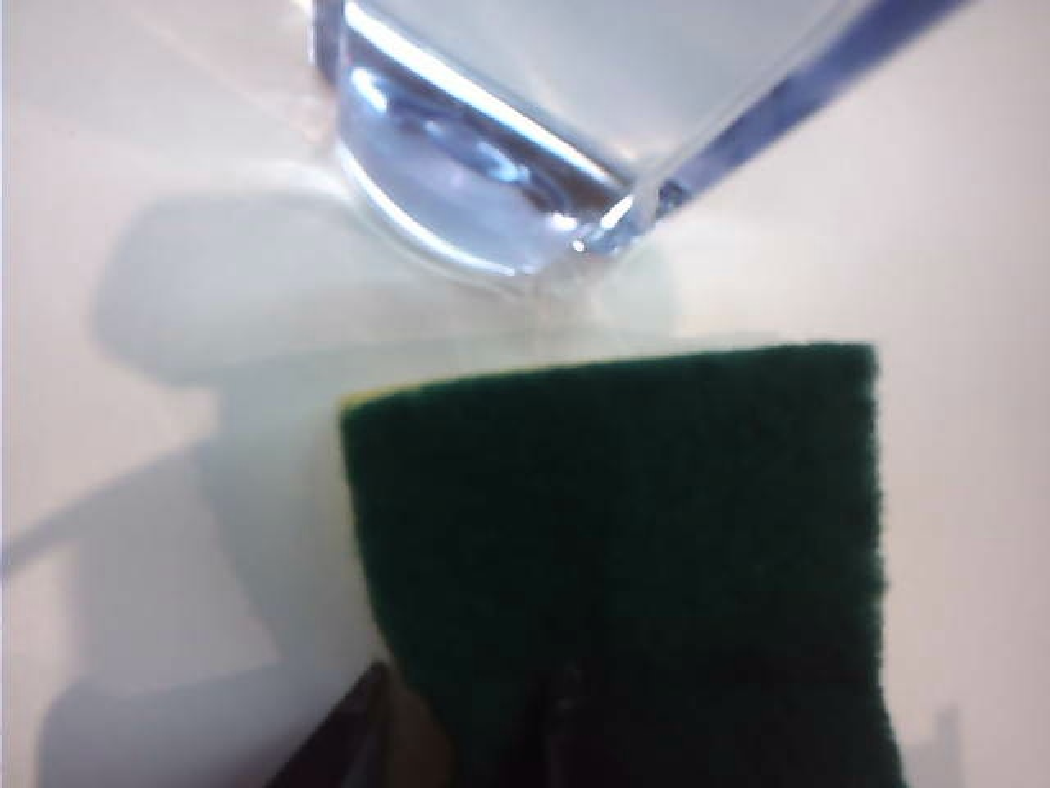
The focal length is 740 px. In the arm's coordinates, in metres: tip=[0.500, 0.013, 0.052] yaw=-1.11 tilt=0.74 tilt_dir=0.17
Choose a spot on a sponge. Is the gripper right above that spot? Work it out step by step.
Sponge: at (653, 524)
Spot straight below the gripper: (455, 681)
Offset right in the picture ≈ 0.029 m
Offset up in the picture ≈ 0.022 m
Picture right, in the arm's axes = (cos(yaw), sin(yaw)) = (cos(-1.11), sin(-1.11)) = (0.445, -0.896)
Picture up, in the arm's axes = (-sin(yaw), cos(yaw)) = (0.896, 0.445)
Move = offset right × picture right + offset up × picture up = 0.029 × (0.445, -0.896) + 0.022 × (0.896, 0.445) = (0.033, -0.016) m
Target = tip + move = (0.500, 0.013) + (0.033, -0.016) = (0.533, -0.003) m
Length of the move = √(0.033² + (-0.016)²) = 0.037 m
Lined up (within 0.02 m)? 0.037 ≥ 0.02, so no
